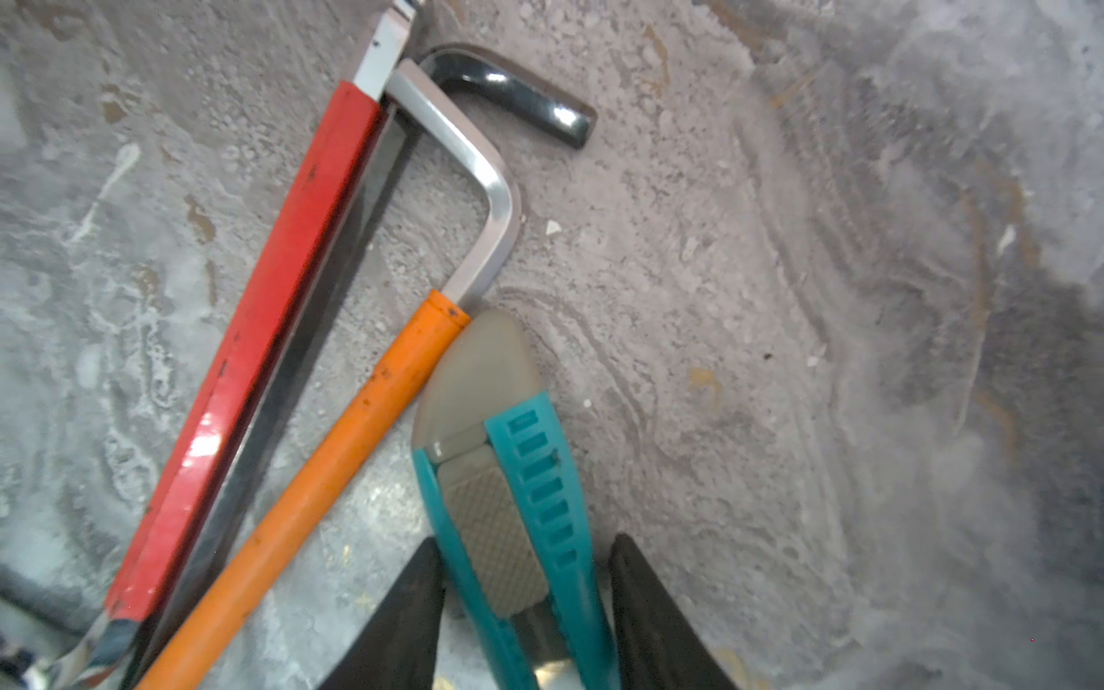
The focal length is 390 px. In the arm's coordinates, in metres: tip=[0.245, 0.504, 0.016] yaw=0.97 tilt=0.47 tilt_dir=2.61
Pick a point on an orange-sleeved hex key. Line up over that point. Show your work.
Orange-sleeved hex key: at (334, 466)
Where the gripper would land: (520, 558)
Gap right in the image: about -0.041 m
Gap up in the image: about 0.024 m
Image right, in the arm's axes = (cos(yaw), sin(yaw)) = (cos(0.97), sin(0.97)) = (0.565, 0.825)
Image up, in the arm's axes = (-sin(yaw), cos(yaw)) = (-0.825, 0.565)
Move = gap right * image right + gap up * image up = -0.041 * (0.565, 0.825) + 0.024 * (-0.825, 0.565) = (-0.043, -0.020) m
New position = tip + move = (0.245, 0.504) + (-0.043, -0.020) = (0.202, 0.484) m
Distance to move = sqrt((-0.043)^2 + (-0.020)^2) = 0.047 m
Lined up before the move (within 0.02 m)? 0.047 >= 0.02, so no
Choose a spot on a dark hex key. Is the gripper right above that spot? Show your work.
Dark hex key: at (519, 101)
Where the gripper would land: (520, 558)
Gap right in the image: about 0.000 m
Gap up in the image: about 0.102 m
Image right, in the arm's axes = (cos(yaw), sin(yaw)) = (cos(0.97), sin(0.97)) = (0.565, 0.825)
Image up, in the arm's axes = (-sin(yaw), cos(yaw)) = (-0.825, 0.565)
Move = gap right * image right + gap up * image up = 0.000 * (0.565, 0.825) + 0.102 * (-0.825, 0.565) = (-0.084, 0.058) m
New position = tip + move = (0.245, 0.504) + (-0.084, 0.058) = (0.161, 0.562) m
Distance to move = sqrt((-0.084)^2 + 0.058^2) = 0.102 m
Lined up (within 0.02 m)? 0.102 >= 0.02, so no
